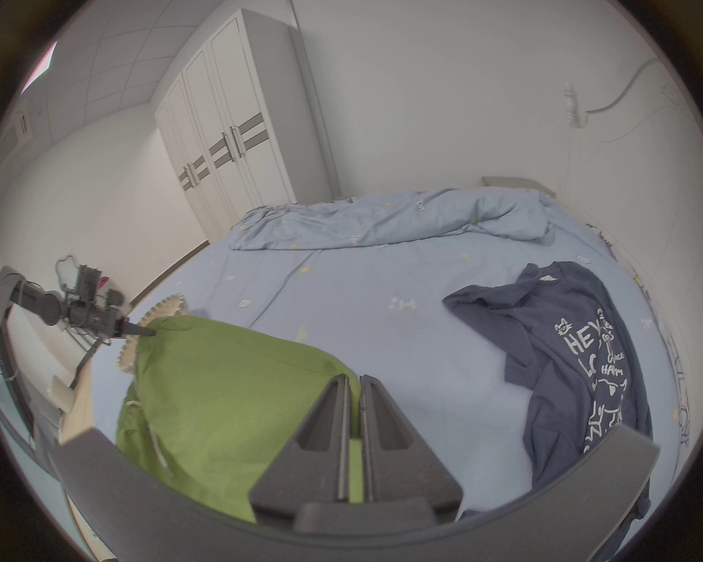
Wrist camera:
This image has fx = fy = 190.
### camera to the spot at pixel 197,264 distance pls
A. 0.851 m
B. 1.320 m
A.

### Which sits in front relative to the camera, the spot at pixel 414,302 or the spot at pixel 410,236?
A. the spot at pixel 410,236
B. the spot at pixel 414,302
B.

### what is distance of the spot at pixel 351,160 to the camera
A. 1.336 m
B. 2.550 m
A.

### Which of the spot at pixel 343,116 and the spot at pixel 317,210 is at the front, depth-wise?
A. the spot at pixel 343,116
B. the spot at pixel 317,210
B.

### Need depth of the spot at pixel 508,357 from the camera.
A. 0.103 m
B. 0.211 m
B.

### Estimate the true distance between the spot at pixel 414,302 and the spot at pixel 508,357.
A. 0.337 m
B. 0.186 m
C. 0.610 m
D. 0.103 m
B.

